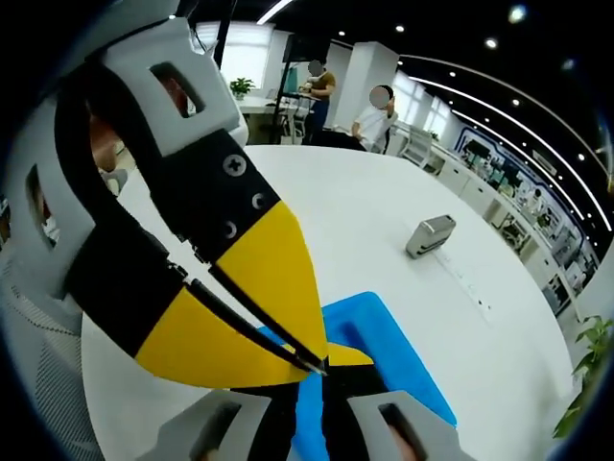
From this vantage point, how far off is the spot at column 293, row 147? Roughly is fine.

roughly 61 centimetres

Work out how far the spot at column 260, row 390 is from the spot at column 427, row 290. Roughly is fine.

roughly 29 centimetres

Out of the spot at column 366, row 332 and the spot at column 260, row 390, which is closer in?

the spot at column 260, row 390

camera to the spot at column 247, row 303 distance pls
Roughly is fine.

roughly 4 centimetres

